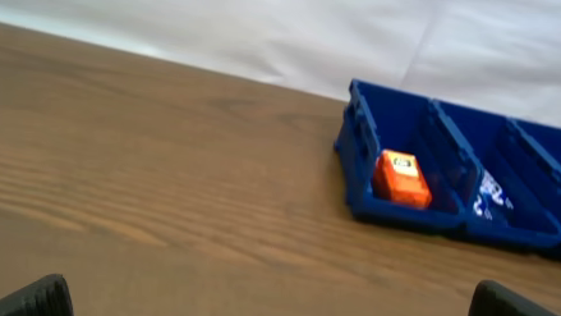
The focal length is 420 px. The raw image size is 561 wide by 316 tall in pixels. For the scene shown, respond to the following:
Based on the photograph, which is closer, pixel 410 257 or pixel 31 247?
pixel 31 247

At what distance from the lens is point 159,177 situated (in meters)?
0.382

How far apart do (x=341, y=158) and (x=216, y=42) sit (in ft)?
0.819

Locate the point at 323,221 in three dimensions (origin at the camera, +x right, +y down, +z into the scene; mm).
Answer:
(40, 59, 389)

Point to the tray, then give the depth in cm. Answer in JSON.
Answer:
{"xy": [354, 141], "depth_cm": 42.8}

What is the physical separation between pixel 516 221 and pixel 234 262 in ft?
1.023

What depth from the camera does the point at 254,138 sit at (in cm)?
48.0

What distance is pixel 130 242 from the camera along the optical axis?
1.019 feet

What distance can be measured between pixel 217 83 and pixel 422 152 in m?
0.287

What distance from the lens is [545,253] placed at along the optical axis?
0.433 metres

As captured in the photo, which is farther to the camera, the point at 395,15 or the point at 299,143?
the point at 395,15

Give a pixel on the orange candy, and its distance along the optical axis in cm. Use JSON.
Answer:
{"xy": [403, 177], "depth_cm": 39.7}

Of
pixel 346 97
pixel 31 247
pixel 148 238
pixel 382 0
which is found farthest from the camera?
pixel 346 97

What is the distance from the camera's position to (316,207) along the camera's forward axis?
15.87 inches

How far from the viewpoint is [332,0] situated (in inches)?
21.22

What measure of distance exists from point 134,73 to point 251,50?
6.38 inches

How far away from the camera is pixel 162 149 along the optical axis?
1.380 feet

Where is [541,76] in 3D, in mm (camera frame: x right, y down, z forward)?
(366, -115, 593)

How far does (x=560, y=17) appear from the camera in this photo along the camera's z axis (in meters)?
0.549
